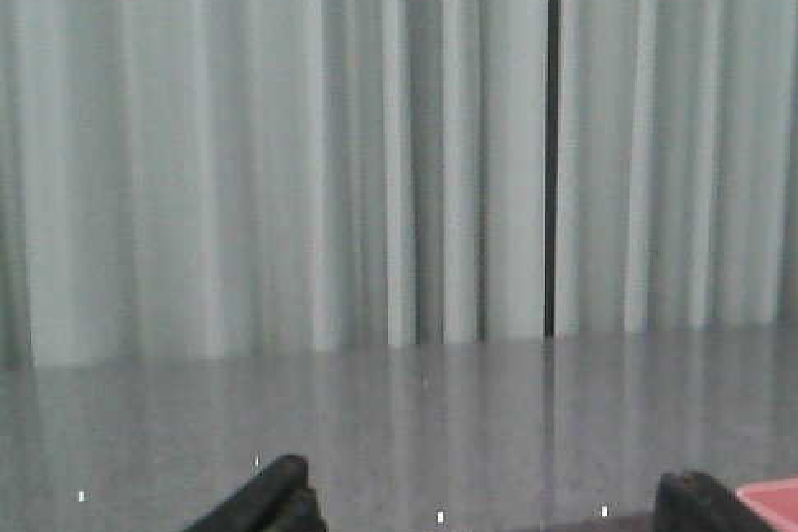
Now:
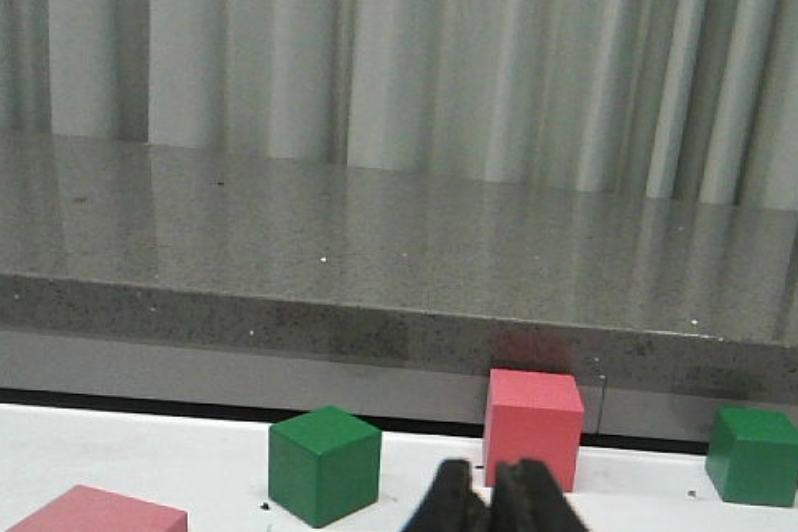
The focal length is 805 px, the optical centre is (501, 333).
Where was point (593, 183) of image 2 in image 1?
[332, 338]
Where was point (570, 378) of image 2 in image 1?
out of view
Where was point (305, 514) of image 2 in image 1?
out of view
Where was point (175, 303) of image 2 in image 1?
out of view
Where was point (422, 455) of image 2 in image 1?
out of view
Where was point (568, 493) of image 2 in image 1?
out of view
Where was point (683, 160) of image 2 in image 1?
[421, 301]
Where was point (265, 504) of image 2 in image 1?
out of view
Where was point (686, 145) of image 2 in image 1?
[422, 286]
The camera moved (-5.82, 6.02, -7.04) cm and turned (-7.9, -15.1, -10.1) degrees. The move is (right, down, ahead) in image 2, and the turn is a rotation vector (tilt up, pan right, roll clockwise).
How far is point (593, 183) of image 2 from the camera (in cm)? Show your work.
In image 1: (332, 338)
Lens distortion: small
Corrected for the turn = (332, 338) rotated by (7.9, 15.1, 10.1) degrees = (557, 216)
Disparity in x = 557 - 593 = -36 px
Pixels from centre = 557 - 501 = 56 px
Depth = (focal length · move right - pixels from centre · move ahead) / disparity = (805 · (-5.82) - 56 · (-7.04)) / (-36) = (-4685.1 - (-394.24)) / (-36) = -4290.86 / (-36) = 119.2 cm
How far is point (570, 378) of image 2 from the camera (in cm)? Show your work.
In image 1: out of view, so can't triangulate
Depth ≈ 56.7 cm
